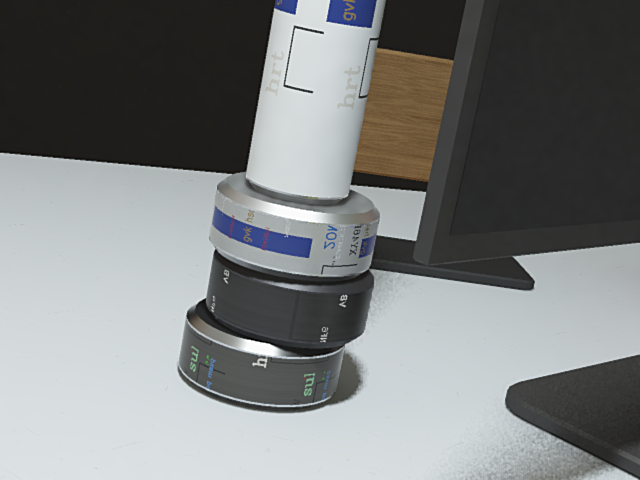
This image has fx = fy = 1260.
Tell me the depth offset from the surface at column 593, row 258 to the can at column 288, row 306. approx. -46.3cm
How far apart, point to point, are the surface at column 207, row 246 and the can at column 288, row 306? approx. 29.2cm
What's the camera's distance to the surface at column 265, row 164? approx. 61.7cm
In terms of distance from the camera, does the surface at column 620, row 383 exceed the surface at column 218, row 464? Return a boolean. true
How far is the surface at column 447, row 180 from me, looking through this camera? approx. 46.6cm
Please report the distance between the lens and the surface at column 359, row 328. approx. 64.3cm
